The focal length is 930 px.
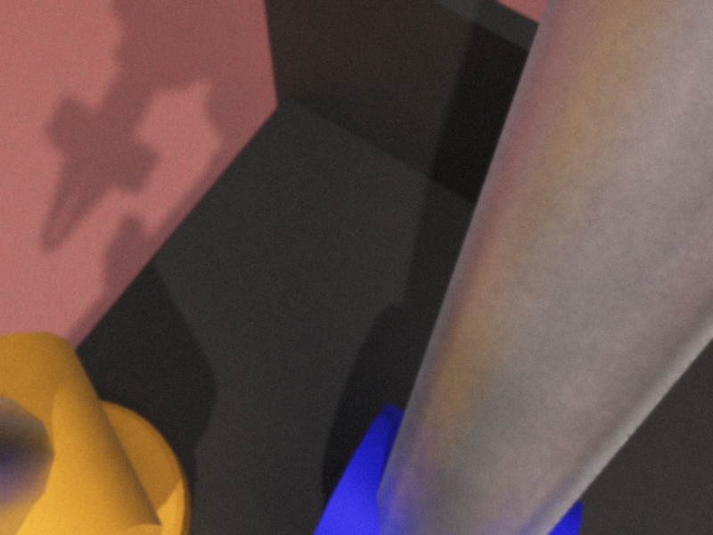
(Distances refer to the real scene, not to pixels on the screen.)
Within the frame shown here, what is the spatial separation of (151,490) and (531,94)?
427mm

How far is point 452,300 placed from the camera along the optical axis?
304 millimetres

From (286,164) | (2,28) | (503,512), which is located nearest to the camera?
(503,512)

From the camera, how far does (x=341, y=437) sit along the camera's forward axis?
622mm

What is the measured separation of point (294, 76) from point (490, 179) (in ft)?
1.518

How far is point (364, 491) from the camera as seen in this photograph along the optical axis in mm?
462

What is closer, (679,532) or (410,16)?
(410,16)

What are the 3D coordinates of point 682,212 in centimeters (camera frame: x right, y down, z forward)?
(7.1, -1.2, 20.4)

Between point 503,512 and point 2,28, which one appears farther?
point 2,28

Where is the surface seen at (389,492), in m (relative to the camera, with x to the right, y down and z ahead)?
(0.015, 0.103, 0.425)

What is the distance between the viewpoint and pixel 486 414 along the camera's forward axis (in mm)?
306

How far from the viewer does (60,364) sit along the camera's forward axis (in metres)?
0.486

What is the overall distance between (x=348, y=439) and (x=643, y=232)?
1.422ft

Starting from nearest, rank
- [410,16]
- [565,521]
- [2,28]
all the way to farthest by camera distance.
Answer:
[565,521]
[410,16]
[2,28]

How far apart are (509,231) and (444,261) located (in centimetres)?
42.8

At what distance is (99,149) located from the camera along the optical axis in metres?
1.793

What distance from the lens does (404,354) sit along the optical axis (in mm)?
646

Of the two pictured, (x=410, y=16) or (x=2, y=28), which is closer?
(x=410, y=16)

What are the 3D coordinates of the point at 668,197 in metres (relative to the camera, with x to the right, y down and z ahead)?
(0.068, -0.015, 0.201)

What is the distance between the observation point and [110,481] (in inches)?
18.04

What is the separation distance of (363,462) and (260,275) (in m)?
0.233

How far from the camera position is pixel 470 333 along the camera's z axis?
0.952 feet

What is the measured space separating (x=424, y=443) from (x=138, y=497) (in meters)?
0.183
